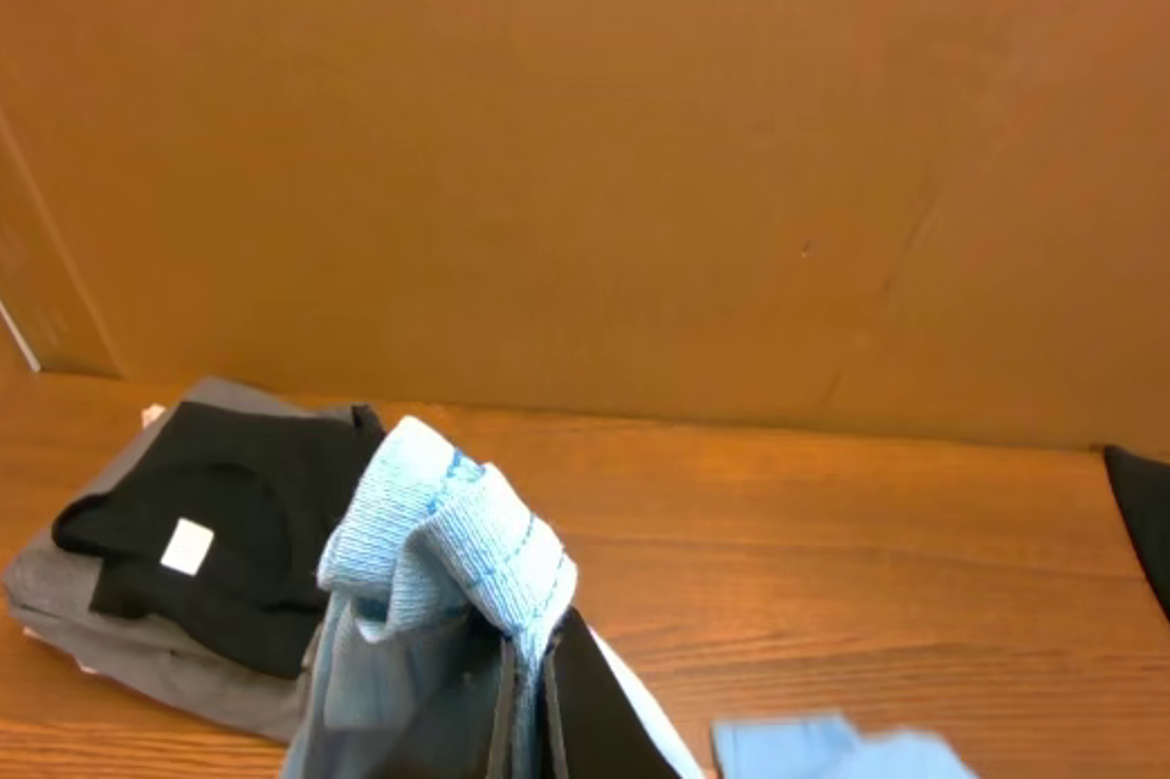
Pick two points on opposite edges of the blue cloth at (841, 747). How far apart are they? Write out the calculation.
Real span: about 20.5 cm
Endpoints: (715, 747), (948, 747)
Apparent span = 948 - 715 = 233 px
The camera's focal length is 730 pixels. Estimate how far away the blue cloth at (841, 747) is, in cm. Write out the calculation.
Depth = focal length * real span / apparent span = 730 * 20.5 / 233 = 64.2 cm
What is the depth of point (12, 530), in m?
0.689
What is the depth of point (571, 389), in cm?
82.9
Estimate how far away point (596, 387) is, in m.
0.828
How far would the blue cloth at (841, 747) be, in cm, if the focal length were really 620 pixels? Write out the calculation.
Depth = focal length * real span / apparent span = 620 * 20.5 / 233 = 54.5 cm
